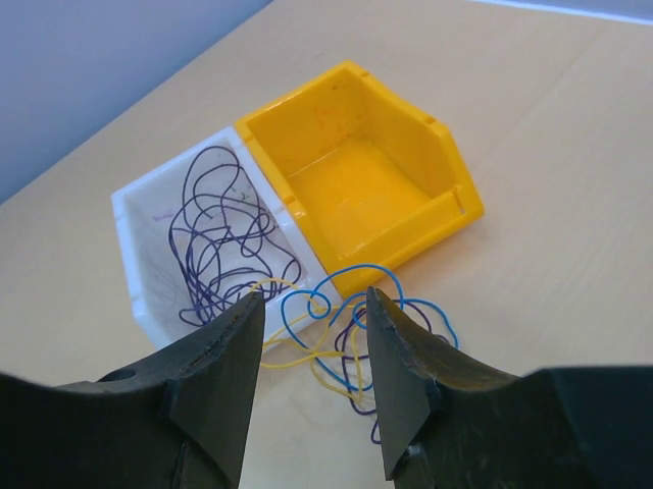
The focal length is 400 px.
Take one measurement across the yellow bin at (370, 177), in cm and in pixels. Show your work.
True size ≈ 12.1 cm
Edges: (288, 210), (438, 121)
Apparent size = sqrt((438 - 288)^2 + (210 - 121)^2) = 174 px
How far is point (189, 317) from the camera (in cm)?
31.3
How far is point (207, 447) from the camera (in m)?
0.08
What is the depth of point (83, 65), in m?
0.58
